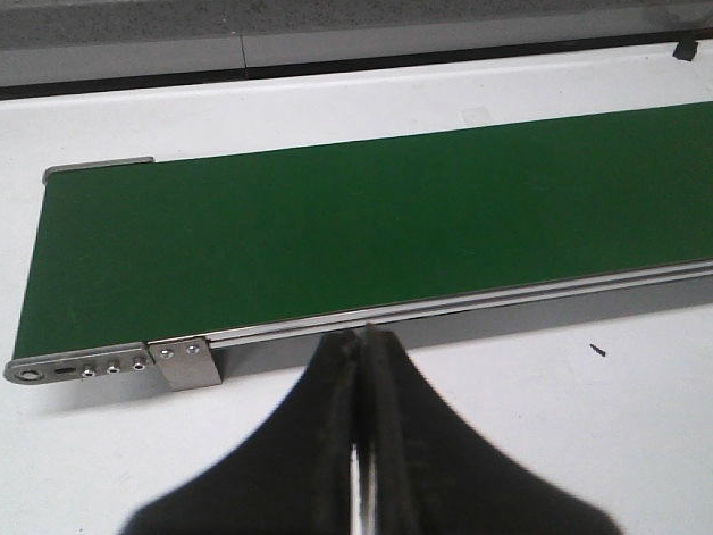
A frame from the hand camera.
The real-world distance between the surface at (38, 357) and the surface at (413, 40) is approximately 18.0 in.
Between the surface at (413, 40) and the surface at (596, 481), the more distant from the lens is the surface at (413, 40).
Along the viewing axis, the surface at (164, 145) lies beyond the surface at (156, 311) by 6.9 in.
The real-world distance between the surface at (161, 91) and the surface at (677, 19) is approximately 22.5 in.
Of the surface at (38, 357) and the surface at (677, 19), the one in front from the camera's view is the surface at (38, 357).
